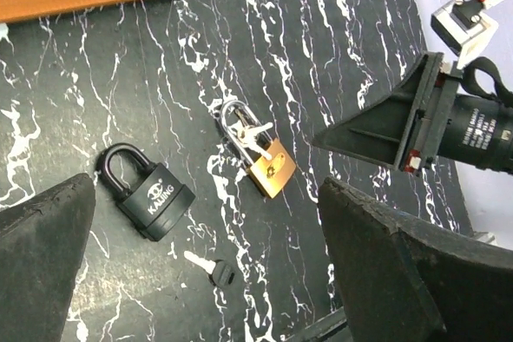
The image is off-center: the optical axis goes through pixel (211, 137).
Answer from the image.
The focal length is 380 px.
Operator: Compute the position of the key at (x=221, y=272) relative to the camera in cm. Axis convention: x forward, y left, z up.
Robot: [37.9, -1.1, -13.7]
